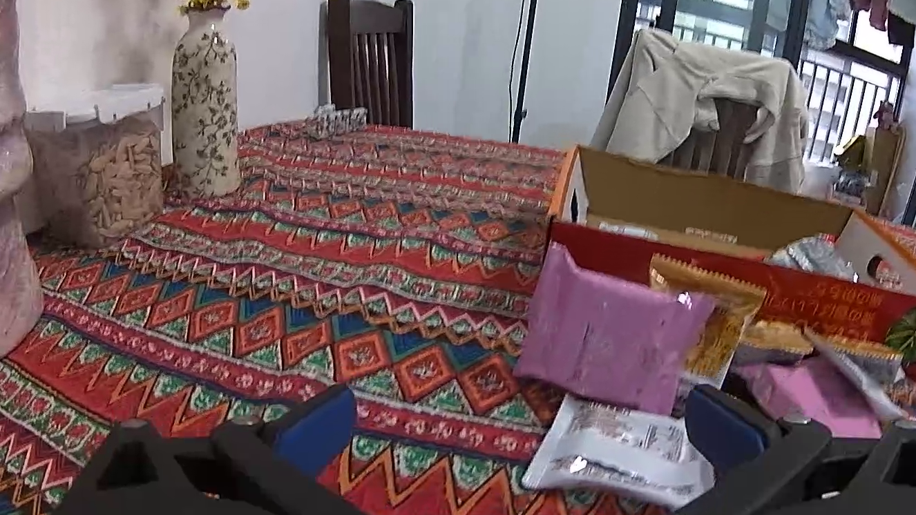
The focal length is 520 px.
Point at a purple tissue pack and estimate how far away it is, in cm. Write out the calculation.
Pixel: (608, 339)
Endpoints: (530, 307), (684, 361)
Size in the image = sqrt((684 - 530)^2 + (361 - 307)^2) = 163 px
Real size ≈ 8.4 cm
Distance = focal length * real size / size in the image = 520 * 8.4 / 163 = 26.8 cm
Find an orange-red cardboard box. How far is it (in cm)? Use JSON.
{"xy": [720, 230], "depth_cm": 52.4}
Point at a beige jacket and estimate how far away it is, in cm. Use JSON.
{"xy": [666, 90], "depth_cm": 122.4}
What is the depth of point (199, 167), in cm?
43.3
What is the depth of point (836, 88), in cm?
337.7
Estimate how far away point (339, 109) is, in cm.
89.6
